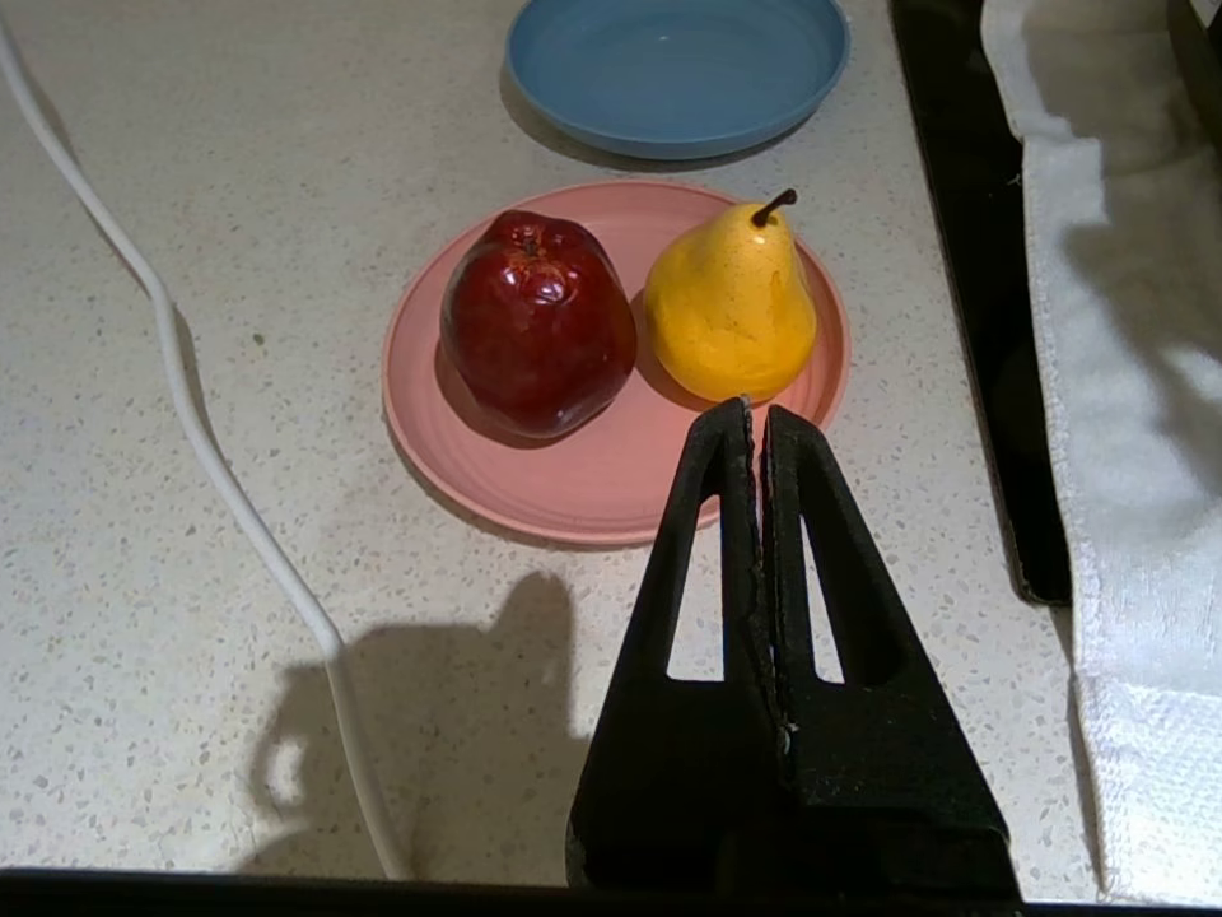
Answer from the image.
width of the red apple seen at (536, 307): 7.0 centimetres
